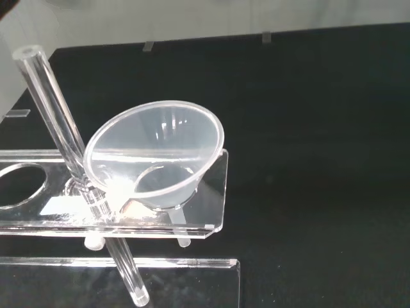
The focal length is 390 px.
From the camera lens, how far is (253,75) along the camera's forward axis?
0.69 metres

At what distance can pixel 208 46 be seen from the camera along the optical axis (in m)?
0.78

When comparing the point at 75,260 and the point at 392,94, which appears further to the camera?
the point at 392,94

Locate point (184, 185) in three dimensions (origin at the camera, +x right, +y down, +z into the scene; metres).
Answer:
(-0.012, 0.017, 0.217)

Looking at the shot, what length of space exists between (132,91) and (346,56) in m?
0.39

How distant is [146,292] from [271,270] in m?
0.13

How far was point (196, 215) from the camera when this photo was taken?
0.25 meters

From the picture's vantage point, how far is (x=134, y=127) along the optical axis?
273 mm

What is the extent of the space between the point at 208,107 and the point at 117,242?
35.4cm

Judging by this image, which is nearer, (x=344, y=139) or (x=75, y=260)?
(x=75, y=260)

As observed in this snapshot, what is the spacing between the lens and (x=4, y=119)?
2.201 feet

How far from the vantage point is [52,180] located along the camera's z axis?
286 millimetres

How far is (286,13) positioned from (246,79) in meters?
0.21

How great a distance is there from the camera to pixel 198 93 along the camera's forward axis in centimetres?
66.7

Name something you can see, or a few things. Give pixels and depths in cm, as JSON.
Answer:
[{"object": "funnel", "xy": [154, 157], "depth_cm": 28.0}]

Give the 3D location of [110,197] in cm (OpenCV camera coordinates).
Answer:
(-6.6, 3.0, 26.8)

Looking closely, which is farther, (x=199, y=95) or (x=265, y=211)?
(x=199, y=95)

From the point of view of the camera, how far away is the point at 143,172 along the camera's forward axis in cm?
27.6
